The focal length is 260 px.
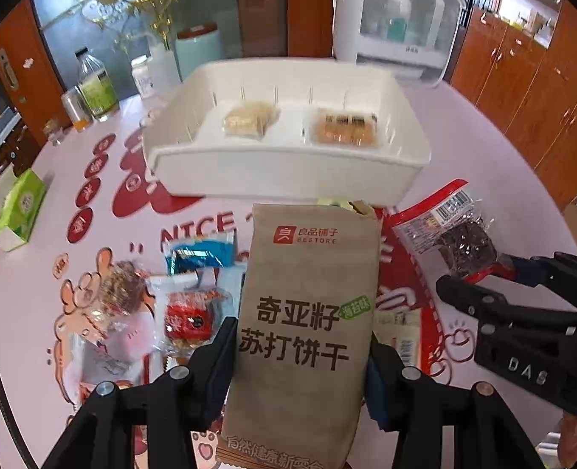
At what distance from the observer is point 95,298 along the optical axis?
23.8 centimetres

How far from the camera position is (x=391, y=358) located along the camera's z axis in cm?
8.5

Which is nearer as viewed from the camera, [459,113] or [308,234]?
[308,234]

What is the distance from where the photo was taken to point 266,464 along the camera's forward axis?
77mm

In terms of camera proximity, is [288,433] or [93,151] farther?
[93,151]

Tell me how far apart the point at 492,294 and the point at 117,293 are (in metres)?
0.307

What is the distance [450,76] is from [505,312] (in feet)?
8.248

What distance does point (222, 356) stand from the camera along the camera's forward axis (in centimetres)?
8.5

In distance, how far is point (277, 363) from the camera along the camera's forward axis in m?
0.096

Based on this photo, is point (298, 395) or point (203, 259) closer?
point (298, 395)

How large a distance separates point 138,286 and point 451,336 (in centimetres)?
33.1

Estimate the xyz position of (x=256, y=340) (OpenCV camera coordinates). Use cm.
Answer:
(-1.4, 4.4, 10.3)

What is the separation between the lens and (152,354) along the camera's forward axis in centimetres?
18.0

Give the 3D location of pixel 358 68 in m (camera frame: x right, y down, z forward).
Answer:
(0.111, -0.273, 0.352)

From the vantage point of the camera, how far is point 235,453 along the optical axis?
82mm

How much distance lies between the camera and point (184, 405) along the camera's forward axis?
0.203 ft

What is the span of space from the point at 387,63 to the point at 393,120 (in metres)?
0.243

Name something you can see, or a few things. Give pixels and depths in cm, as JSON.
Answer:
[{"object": "white divided bin", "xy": [289, 169], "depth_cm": 25.6}, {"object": "brown cracker pouch", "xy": [306, 331], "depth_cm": 9.9}, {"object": "mat", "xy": [204, 224], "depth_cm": 28.9}]
